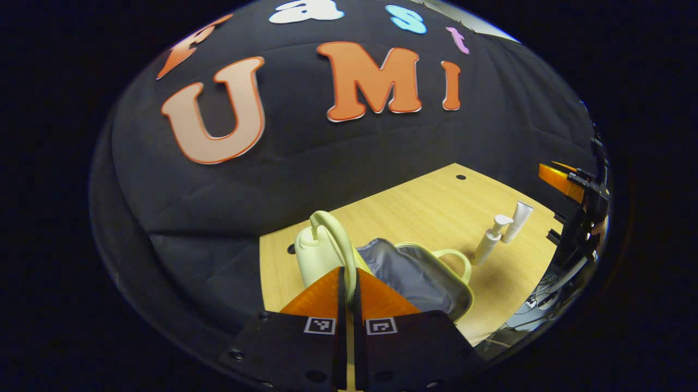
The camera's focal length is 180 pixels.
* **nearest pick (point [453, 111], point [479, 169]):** point [453, 111]
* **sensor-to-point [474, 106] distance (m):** 0.476
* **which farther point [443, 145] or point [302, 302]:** point [443, 145]
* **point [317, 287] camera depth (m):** 0.106
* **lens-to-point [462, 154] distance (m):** 0.632
